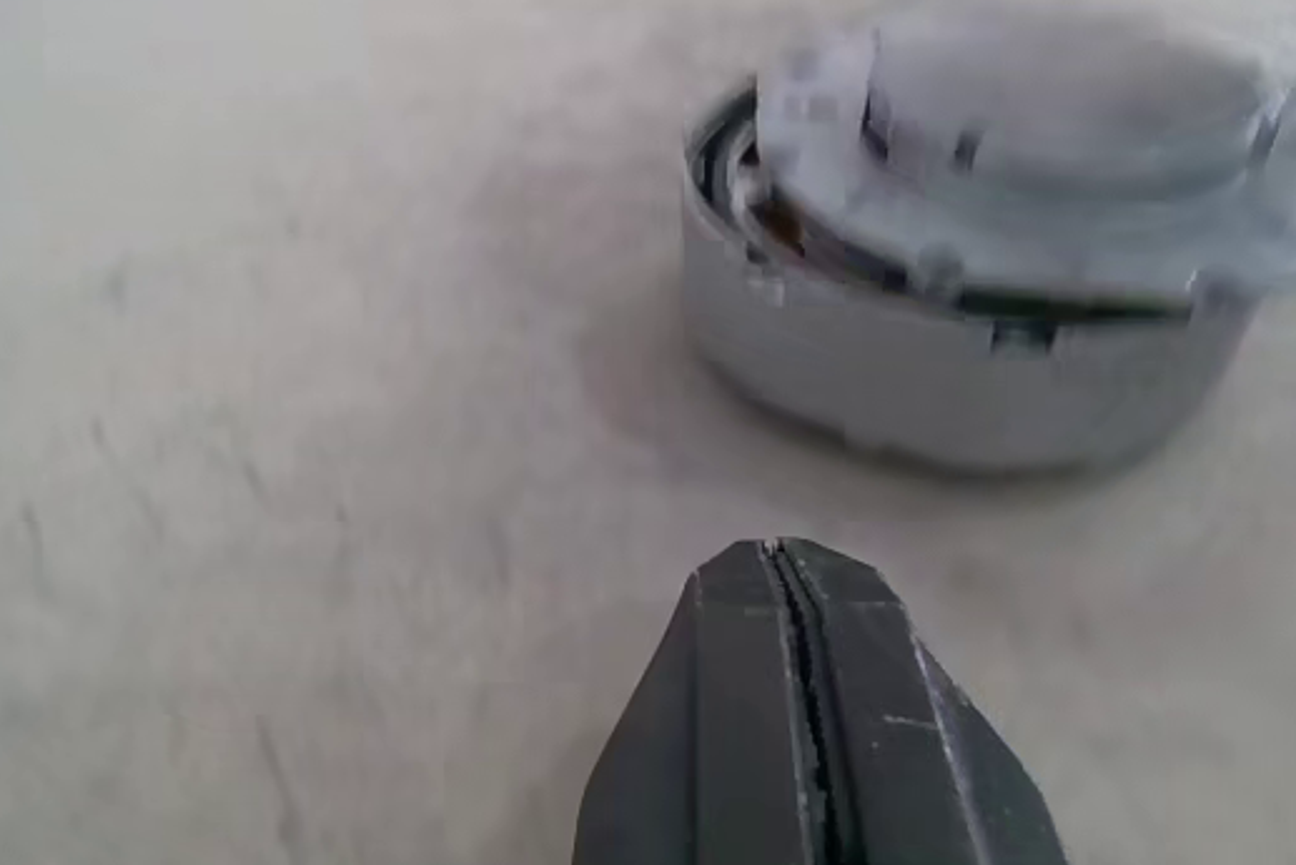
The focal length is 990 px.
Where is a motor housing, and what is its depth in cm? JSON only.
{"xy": [961, 359], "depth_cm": 11.4}
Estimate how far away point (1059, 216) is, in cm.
11.4
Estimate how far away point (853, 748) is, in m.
0.065
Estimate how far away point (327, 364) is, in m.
0.146
